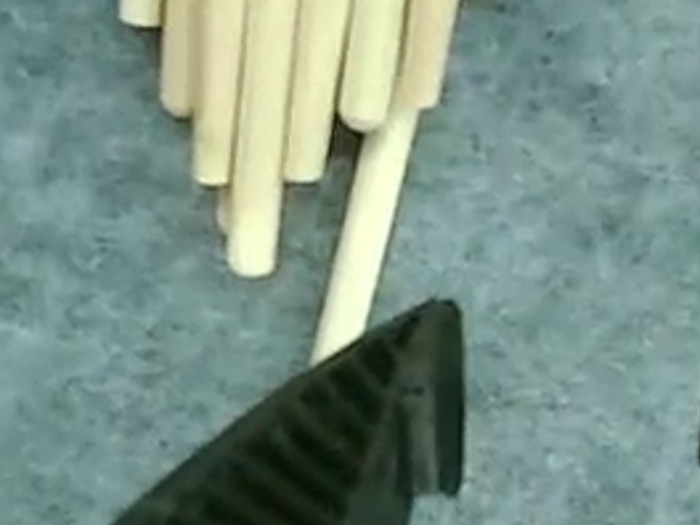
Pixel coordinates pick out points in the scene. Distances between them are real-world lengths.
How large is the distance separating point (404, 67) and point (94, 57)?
36 millimetres

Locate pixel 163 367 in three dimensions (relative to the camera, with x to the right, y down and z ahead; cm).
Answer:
(-2.3, 1.3, 15.8)

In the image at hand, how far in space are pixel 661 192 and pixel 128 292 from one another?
0.219 feet

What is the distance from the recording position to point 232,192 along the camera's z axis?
0.468 ft

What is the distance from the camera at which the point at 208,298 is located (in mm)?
154

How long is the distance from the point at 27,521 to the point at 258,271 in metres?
0.049

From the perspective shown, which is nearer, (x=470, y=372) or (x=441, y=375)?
(x=441, y=375)

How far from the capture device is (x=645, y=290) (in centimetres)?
15.1

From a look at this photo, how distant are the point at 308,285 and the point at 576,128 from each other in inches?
1.52

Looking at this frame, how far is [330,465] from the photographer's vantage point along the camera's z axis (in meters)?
0.107

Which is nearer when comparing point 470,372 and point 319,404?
point 319,404

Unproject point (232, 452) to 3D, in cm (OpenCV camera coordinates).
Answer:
(-1.0, 1.6, 10.8)

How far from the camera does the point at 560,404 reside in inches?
6.21

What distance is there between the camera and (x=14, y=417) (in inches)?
6.38

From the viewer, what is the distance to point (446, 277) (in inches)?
5.97

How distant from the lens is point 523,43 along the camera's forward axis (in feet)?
0.458

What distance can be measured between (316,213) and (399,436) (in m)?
0.042

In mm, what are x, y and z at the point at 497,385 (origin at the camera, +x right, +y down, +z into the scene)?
(19, 16, 157)

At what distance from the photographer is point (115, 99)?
0.476 ft

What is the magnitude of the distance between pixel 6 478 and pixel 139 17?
6.4 centimetres
